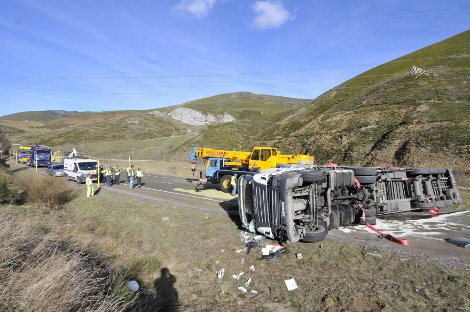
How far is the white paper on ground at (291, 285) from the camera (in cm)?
490.2
